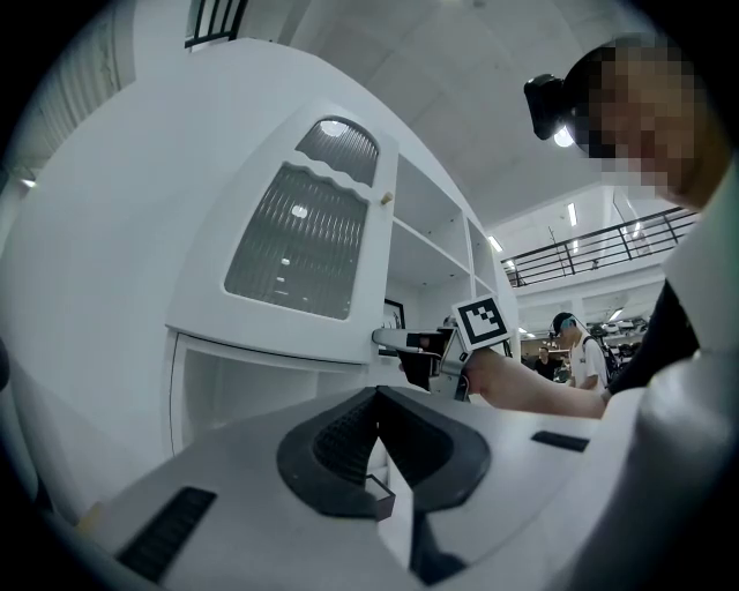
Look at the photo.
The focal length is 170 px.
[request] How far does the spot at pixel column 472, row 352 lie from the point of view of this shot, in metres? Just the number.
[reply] 0.200
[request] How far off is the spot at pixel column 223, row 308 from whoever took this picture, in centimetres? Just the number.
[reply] 17.5
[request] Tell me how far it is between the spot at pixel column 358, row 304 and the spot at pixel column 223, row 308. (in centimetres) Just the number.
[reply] 19.0
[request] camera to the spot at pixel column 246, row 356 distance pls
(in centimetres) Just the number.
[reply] 19.0
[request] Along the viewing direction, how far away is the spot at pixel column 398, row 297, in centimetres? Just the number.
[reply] 66.7
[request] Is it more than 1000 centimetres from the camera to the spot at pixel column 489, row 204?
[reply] no
